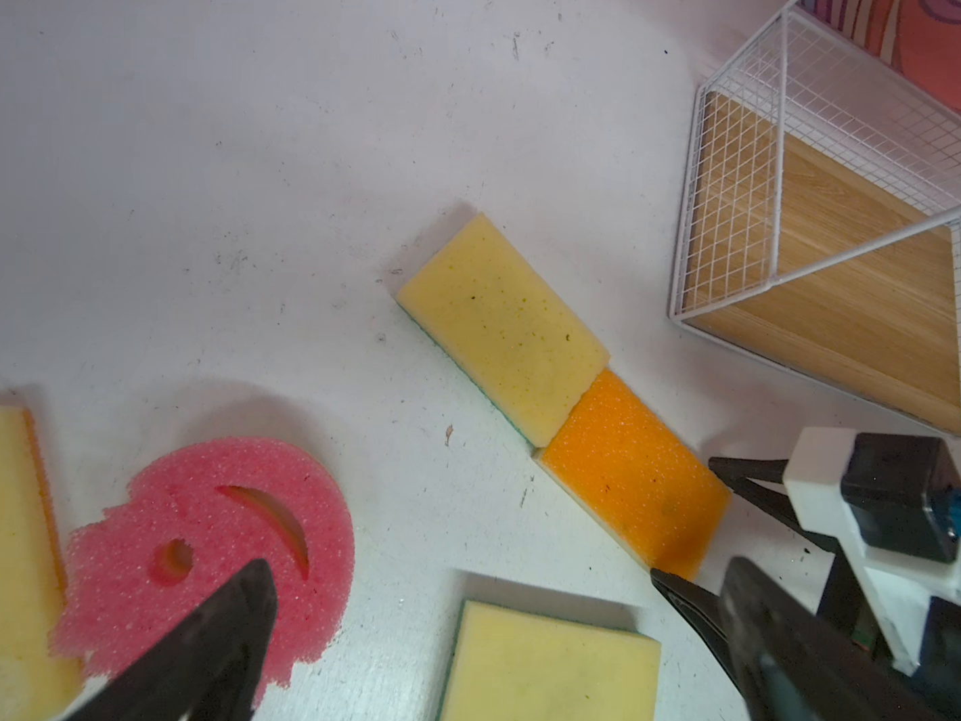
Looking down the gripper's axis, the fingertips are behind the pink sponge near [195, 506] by 7.0 centimetres.
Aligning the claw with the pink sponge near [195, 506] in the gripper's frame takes 12.0 centimetres to the left and 5.4 centimetres down.
